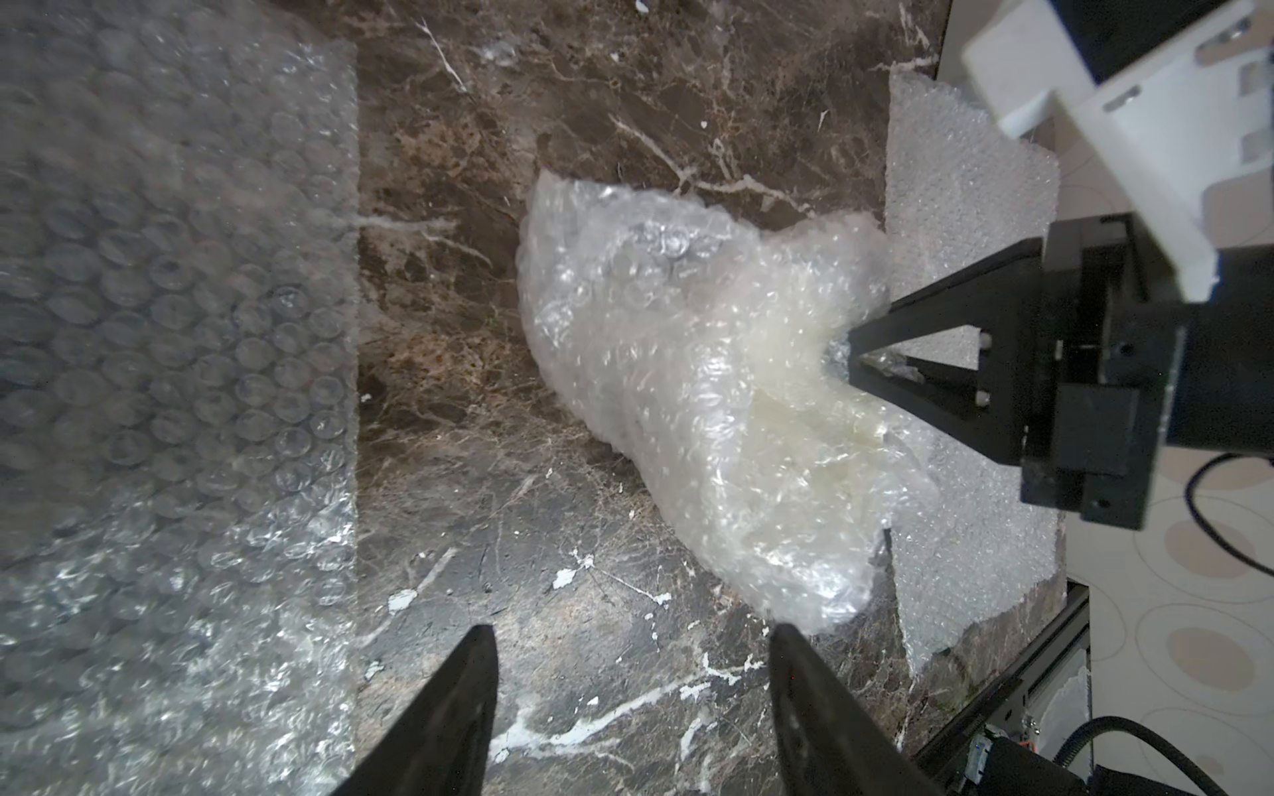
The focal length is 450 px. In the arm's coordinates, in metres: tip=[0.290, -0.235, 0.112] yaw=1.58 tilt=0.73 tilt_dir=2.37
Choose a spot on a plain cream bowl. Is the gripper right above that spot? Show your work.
Plain cream bowl: pixel (793, 393)
Where the gripper would land: (500, 537)
Offset right in the image ~ 0.098 m
Offset up in the image ~ 0.053 m
Image right, in the arm's axes = (cos(yaw), sin(yaw)) = (cos(1.58), sin(1.58)) = (-0.009, 1.000)
Image up, in the arm's axes = (-sin(yaw), cos(yaw)) = (-1.000, -0.009)
Move = offset right * image right + offset up * image up = 0.098 * (-0.009, 1.000) + 0.053 * (-1.000, -0.009) = (-0.054, 0.098) m
New position = tip + move = (0.290, -0.235) + (-0.054, 0.098) = (0.236, -0.137) m
Length of the move = sqrt((-0.054)**2 + 0.098**2) = 0.112 m
Lined up (within 0.02 m)? 0.112 >= 0.02, so no
